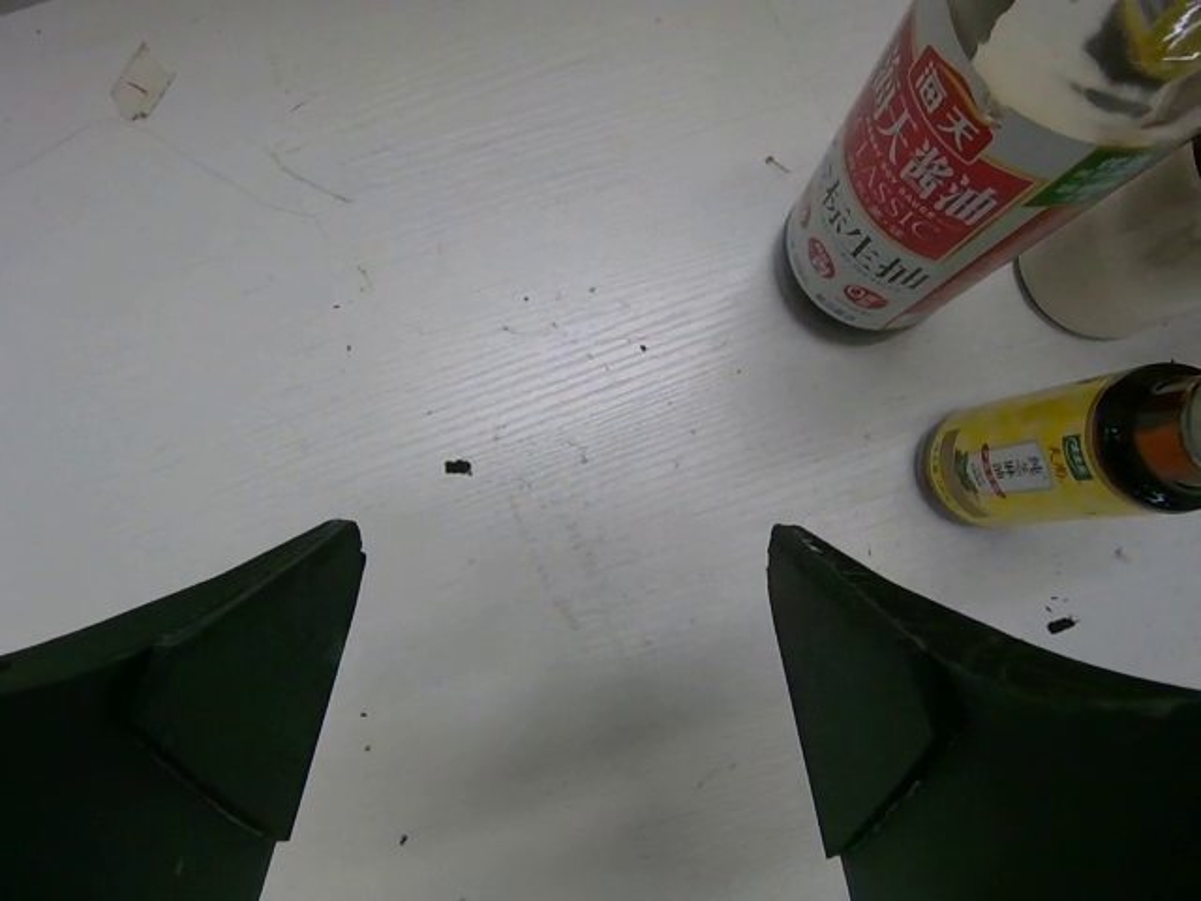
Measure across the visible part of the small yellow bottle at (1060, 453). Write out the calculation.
Actual span ≈ 3.7 cm
Edge pixels: (1056, 389), (1066, 518)
Span in the image = sqrt((1066 - 1056)^2 + (518 - 389)^2) = 129 px
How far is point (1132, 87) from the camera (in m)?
0.128
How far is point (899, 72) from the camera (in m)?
0.161
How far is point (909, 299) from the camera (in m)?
0.226
